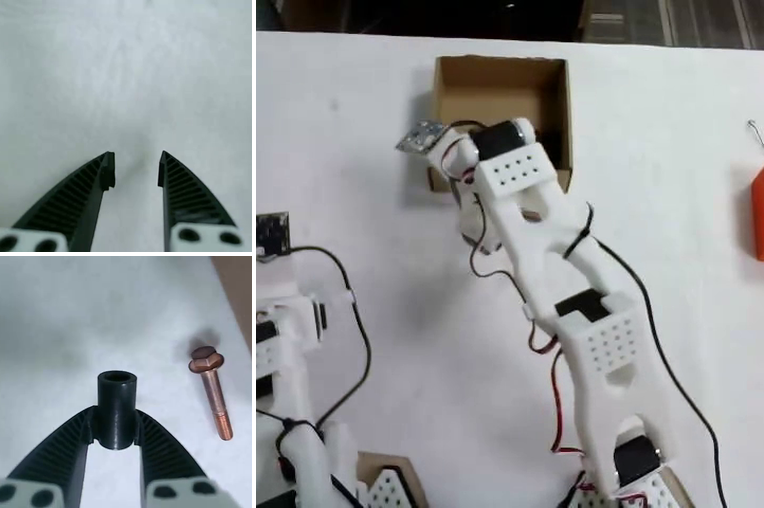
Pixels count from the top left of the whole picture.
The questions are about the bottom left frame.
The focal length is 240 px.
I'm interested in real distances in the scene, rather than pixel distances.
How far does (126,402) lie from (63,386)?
0.209ft

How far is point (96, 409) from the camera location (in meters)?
0.13

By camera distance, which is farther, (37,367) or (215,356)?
(37,367)

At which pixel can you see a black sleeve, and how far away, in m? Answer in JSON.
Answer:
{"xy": [116, 408], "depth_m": 0.117}

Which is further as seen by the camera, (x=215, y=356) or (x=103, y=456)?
(x=103, y=456)

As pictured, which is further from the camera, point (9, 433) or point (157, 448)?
point (9, 433)

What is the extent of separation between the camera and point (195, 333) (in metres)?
0.15

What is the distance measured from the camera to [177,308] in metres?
0.14

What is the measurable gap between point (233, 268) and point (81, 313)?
0.09 metres

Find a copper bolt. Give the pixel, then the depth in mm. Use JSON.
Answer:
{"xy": [211, 394], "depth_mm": 151}

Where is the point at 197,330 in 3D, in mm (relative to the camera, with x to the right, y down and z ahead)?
(44, -32, 146)

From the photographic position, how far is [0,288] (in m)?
0.14

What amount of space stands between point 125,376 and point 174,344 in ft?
0.15

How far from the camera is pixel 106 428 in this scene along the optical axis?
0.12m

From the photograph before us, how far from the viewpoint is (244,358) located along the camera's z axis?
0.15 meters

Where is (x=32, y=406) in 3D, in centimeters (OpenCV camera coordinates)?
(-6.8, 1.8, 17.1)

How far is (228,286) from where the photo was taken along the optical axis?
0.427 feet

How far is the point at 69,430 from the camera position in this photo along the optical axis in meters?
0.11

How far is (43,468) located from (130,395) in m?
0.05
